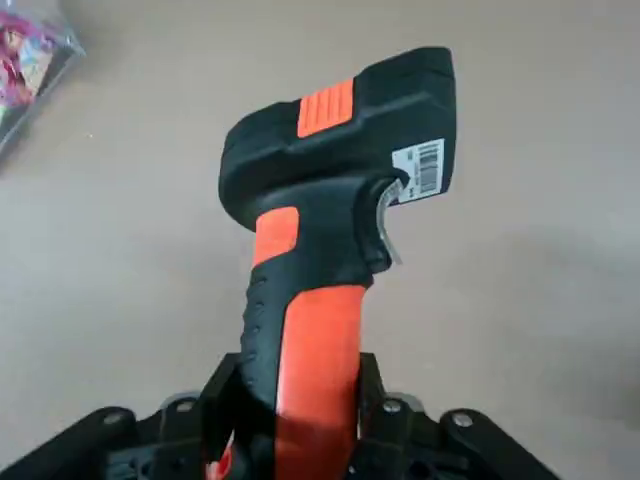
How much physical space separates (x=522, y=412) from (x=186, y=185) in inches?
19.36

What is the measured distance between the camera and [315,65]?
0.47 m

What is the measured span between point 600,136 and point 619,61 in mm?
72

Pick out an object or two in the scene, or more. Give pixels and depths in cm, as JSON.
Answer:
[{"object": "black-and-orange scanner", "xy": [320, 251], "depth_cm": 12.1}]

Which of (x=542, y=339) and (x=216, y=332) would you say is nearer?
(x=542, y=339)

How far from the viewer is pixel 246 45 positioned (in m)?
0.51

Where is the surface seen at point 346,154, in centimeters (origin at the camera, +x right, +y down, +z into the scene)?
(0.8, -2.8, 12.0)

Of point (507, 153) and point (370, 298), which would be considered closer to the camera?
point (507, 153)

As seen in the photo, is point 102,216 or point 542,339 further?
point 102,216

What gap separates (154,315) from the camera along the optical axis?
558 mm

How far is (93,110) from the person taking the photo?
595 millimetres

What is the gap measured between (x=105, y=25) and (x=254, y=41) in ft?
0.87

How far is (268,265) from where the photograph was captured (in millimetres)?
125

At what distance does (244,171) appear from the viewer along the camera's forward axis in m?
0.13

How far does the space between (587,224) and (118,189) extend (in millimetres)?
605

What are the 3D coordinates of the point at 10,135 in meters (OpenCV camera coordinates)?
(-0.533, -0.189, 0.659)

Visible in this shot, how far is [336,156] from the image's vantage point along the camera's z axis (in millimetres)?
121

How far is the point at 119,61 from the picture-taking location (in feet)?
1.89
